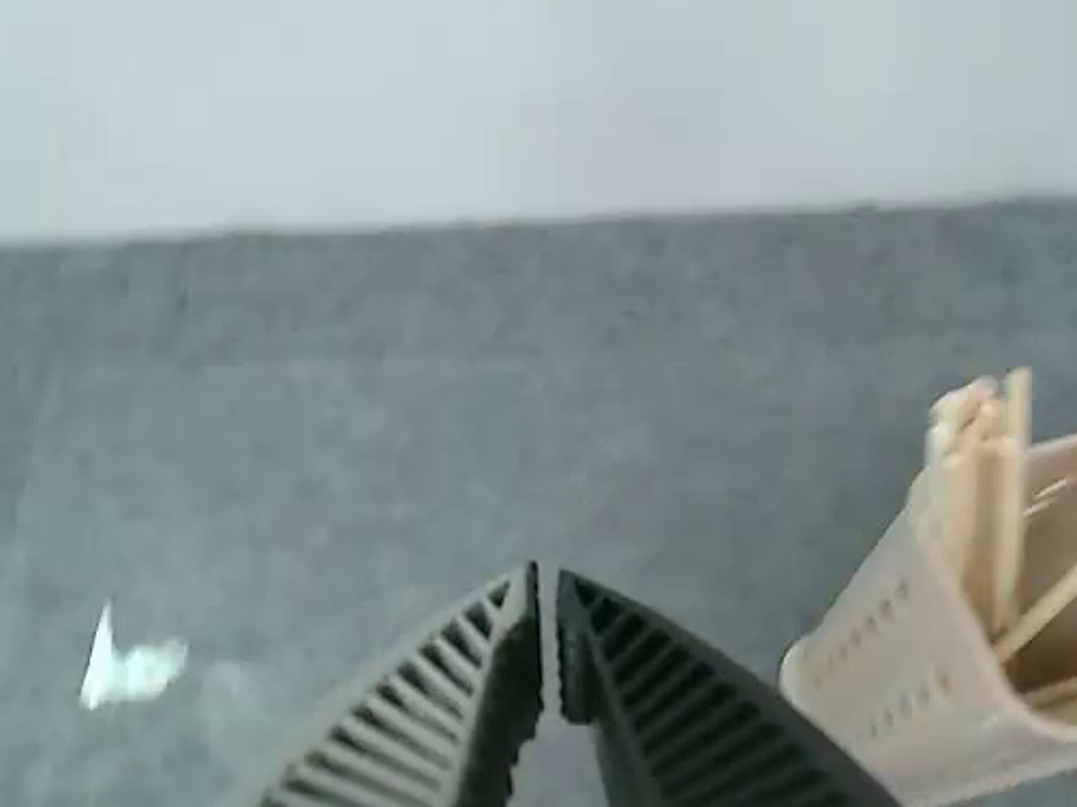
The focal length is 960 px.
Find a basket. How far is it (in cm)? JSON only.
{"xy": [900, 675], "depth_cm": 28.0}
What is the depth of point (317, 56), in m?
0.412
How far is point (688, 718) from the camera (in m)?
0.100
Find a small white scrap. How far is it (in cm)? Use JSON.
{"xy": [133, 675], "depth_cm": 37.1}
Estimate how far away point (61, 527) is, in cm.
40.1
